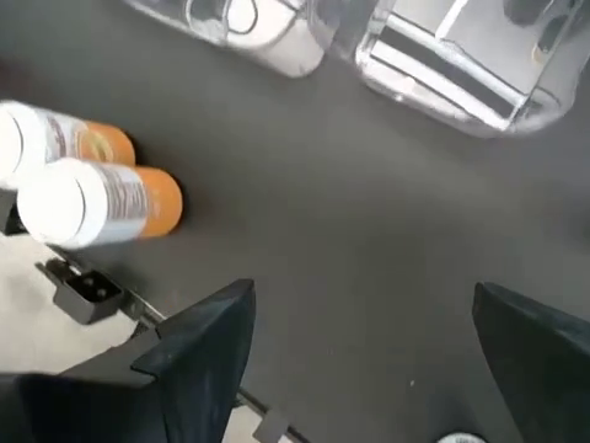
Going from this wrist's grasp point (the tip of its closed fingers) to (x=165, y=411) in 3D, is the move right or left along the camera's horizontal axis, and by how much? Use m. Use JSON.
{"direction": "left", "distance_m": 0.039}

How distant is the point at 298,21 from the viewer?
260 mm

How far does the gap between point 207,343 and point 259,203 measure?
314 mm

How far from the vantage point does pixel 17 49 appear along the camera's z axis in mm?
459

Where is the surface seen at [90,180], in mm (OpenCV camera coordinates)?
(-148, -30, 304)

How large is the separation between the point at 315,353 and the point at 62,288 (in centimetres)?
25.0

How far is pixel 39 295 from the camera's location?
18.65 inches

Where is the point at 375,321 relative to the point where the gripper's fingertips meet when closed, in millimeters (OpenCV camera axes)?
(54, 72, 250)

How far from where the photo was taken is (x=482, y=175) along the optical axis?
32.3 centimetres

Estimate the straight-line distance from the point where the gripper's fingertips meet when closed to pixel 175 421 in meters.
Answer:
0.060

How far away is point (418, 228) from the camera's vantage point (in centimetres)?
34.2

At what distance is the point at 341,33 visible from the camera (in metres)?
0.351

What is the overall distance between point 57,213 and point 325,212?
0.684 ft

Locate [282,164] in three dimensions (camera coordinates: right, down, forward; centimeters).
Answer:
(-1.1, -5.3, 37.7)

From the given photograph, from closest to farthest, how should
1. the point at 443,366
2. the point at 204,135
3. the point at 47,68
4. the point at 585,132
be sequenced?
the point at 585,132, the point at 443,366, the point at 204,135, the point at 47,68

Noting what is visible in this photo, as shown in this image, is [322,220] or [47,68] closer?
[322,220]

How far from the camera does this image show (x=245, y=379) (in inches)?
15.76

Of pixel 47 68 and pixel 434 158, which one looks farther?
pixel 47 68

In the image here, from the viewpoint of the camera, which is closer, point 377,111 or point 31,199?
point 31,199

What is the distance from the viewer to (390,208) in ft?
1.145

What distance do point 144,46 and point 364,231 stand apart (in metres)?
0.288

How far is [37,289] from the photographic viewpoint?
0.475m

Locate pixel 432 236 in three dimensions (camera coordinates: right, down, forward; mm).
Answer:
(120, 13, 339)

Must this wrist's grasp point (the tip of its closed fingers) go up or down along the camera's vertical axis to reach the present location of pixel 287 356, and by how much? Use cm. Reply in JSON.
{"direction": "down", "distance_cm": 11.1}

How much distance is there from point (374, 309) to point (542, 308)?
283 millimetres

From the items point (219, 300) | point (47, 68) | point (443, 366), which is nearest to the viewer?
point (219, 300)

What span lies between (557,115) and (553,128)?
0.42 inches
